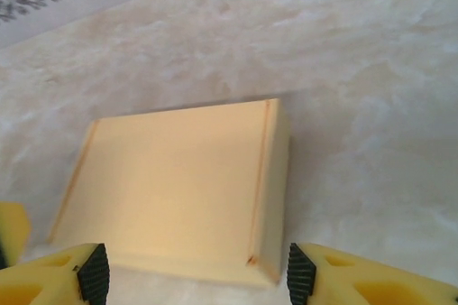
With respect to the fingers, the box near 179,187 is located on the left.
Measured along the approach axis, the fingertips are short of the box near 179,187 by 11.0 cm.
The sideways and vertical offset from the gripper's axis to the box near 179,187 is 1.0 cm left and 5.4 cm down.
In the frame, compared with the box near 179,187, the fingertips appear lower.
